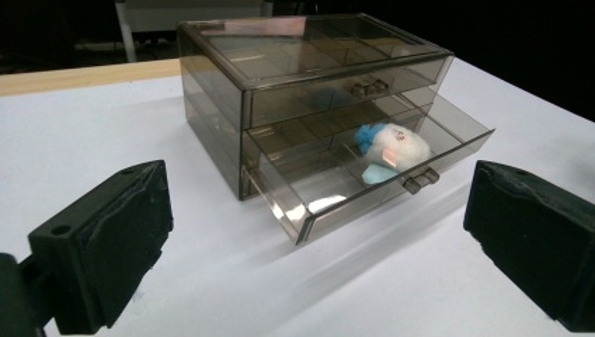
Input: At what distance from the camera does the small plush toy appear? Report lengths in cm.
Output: 22.7 cm from the camera.
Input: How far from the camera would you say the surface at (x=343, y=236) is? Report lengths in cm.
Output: I'd say 24.4 cm.
